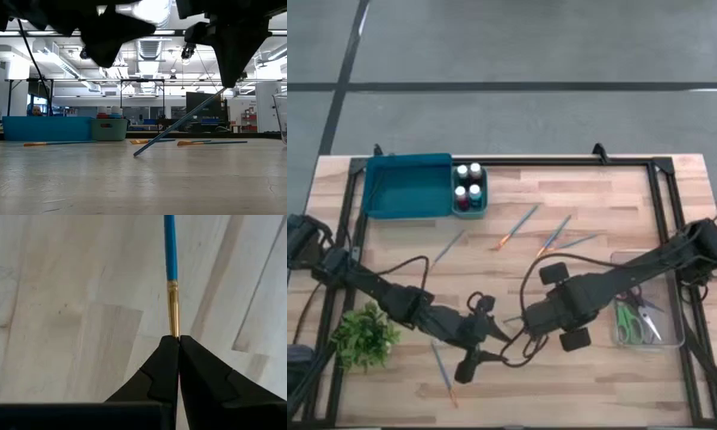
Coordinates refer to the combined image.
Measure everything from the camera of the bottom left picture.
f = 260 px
As far as I can tell, the spot at (184, 261) is 19.3 centimetres from the camera.
Between the spot at (214, 313) and the spot at (248, 278), the distance is 4.0 centimetres.
The picture puts the spot at (248, 278) at a depth of 20.9 centimetres.
